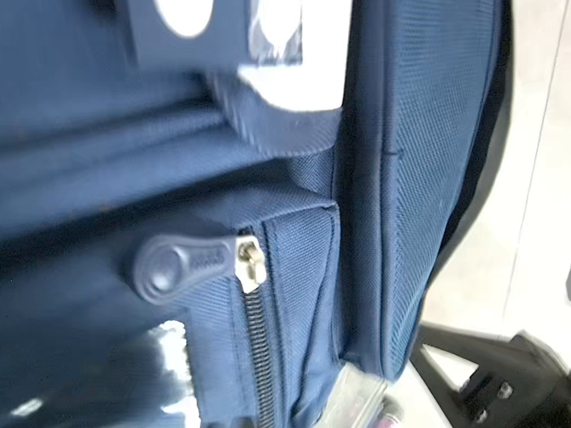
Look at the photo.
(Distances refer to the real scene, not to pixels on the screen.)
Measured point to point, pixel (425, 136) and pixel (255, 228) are 86 mm apart.
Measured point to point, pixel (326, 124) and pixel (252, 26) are 54 mm apart.
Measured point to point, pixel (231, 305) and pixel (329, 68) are 72 mm apart.
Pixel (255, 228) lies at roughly 111 mm from the camera.
